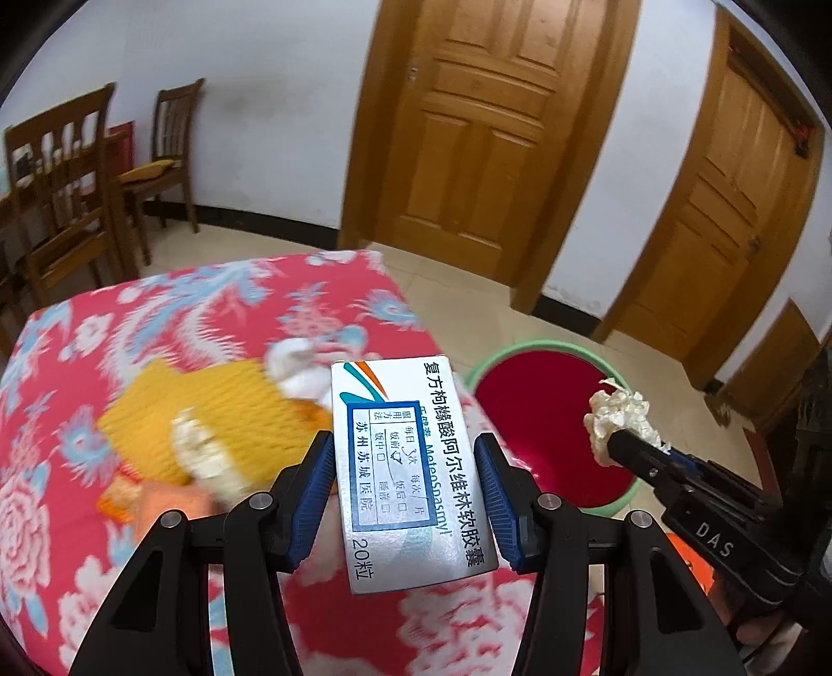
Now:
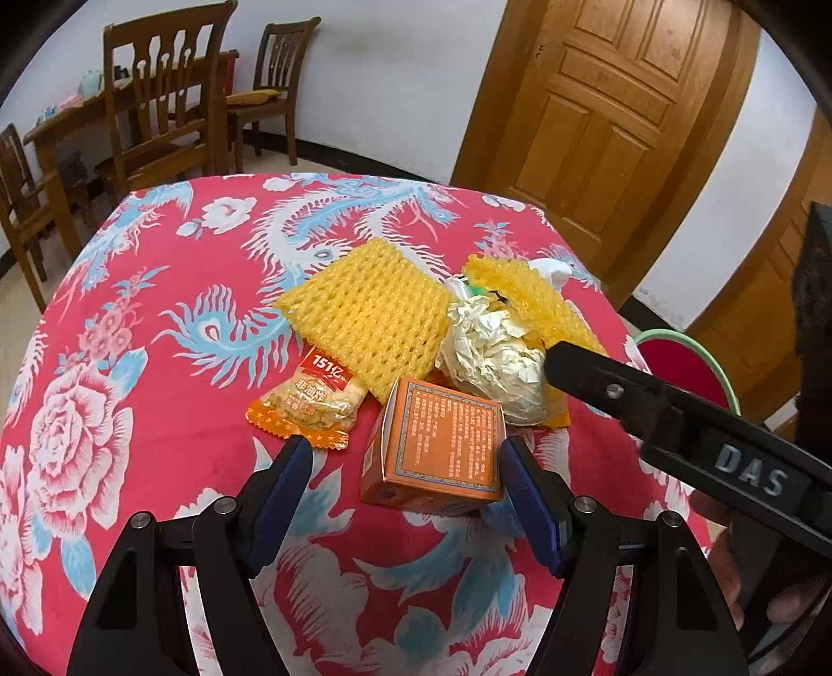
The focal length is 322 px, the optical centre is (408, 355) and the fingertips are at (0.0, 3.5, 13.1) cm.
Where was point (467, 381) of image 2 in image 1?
[191, 475]
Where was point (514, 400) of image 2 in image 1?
[218, 488]
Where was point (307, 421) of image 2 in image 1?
[125, 508]
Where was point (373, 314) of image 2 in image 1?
[148, 428]
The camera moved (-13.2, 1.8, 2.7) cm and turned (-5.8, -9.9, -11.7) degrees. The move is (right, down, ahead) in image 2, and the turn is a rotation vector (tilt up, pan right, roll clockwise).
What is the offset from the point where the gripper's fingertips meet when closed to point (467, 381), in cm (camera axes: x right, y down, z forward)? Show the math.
In image 1: (191, 475)
Lens distortion: too large to triangulate
Depth by eye ≈ 14.1 cm
Right of the camera = (x - centre x) · depth / focal length = (467 - 408) · 14.1 / 322 = 2.6 cm
Down from the camera = (y - centre y) · depth / focal length = (381 - 355) · 14.1 / 322 = 1.1 cm
Offset = (right, down, depth) - fingertips = (2.6, 1.1, 14.1) - (0.0, 3.5, 13.1) = (2.6, -2.4, 1.0) cm
If I closed now, would that point be between the fingertips? no
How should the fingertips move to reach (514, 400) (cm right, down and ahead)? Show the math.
In image 1: (218, 488)
Lens distortion: too large to triangulate
Depth by eye ≈ 13.3 cm
Right of the camera ≈ 4.6 cm
Down from the camera ≈ 1.9 cm
Offset = (right, down, depth) - fingertips = (4.6, 1.9, 13.3) - (0.0, 3.5, 13.1) = (4.6, -1.6, 0.2) cm
If I closed now, would that point be between the fingertips? maybe
